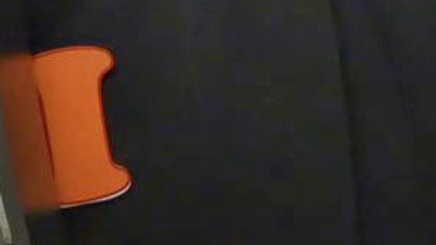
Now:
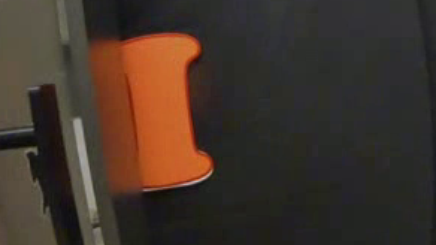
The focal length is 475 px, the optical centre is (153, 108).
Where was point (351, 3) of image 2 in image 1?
[265, 11]
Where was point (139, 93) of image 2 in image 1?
[52, 107]
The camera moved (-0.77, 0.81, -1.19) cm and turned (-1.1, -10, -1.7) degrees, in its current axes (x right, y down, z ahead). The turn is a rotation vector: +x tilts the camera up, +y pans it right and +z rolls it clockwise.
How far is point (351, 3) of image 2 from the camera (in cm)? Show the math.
In image 1: (265, 11)
Lens distortion: too large to triangulate
Estimated depth ≈ 79.5 cm
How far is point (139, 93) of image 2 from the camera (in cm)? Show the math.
In image 1: (52, 107)
Lens distortion: small
Without the rotation = (52, 107) rotated by (1.1, 10, 1.7) degrees = (137, 96)
Disparity in y = 96 - 93 = 3 px, too small to triangulate
Estimated depth ≈ 80.4 cm
